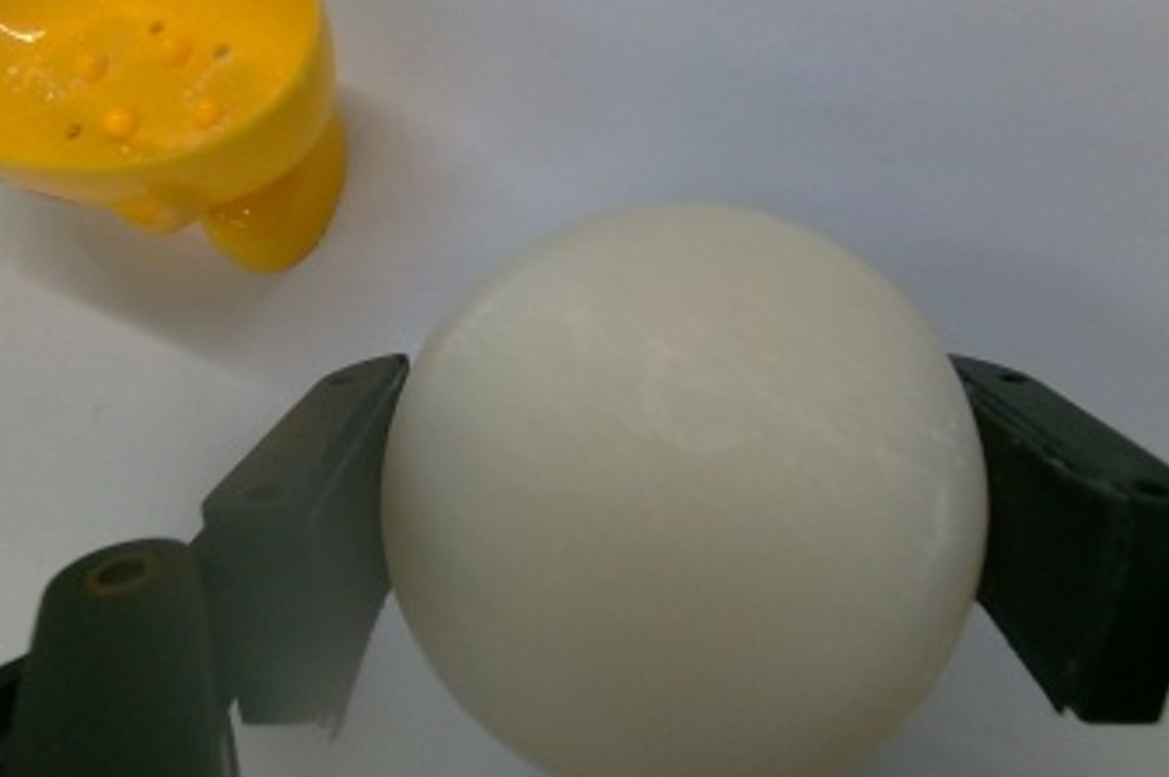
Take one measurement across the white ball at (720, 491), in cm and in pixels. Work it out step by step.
Real size ≈ 5.7 cm
Opposite edges: (386, 491), (981, 491)
Size in pixels = 981 - 386 = 595 px
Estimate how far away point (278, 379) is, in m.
0.175
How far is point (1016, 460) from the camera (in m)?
0.076
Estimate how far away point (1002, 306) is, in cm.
15.7
